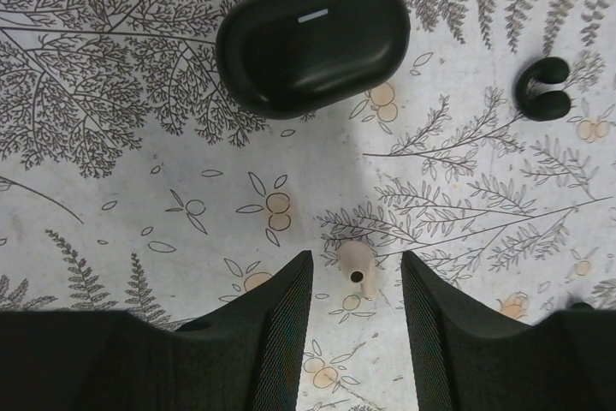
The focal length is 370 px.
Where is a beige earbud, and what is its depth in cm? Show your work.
Position in the image: (355, 254)
Edge pixels: (343, 272), (375, 268)
Apparent size = sqrt((375 - 343)**2 + (272 - 268)**2) = 32 px
Actual size ~ 1.5 cm
Distance = focal length * actual size / apparent size = 370 * 1.5 / 32 = 17.3 cm
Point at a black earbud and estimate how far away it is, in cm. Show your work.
Position in the image: (544, 107)
Edge pixels: (541, 59), (544, 120)
Apparent size = sqrt((544 - 541)**2 + (120 - 59)**2) = 61 px
Actual size ~ 2.6 cm
Distance = focal length * actual size / apparent size = 370 * 2.6 / 61 = 15.8 cm
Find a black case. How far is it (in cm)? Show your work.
Position in the image: (299, 60)
Edge pixels: (216, 59), (402, 59)
Apparent size = 402 - 216 = 186 px
Actual size ~ 6.2 cm
Distance = focal length * actual size / apparent size = 370 * 6.2 / 186 = 12.3 cm
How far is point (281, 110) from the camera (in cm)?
12.4
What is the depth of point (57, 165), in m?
0.127
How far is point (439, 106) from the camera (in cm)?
15.6
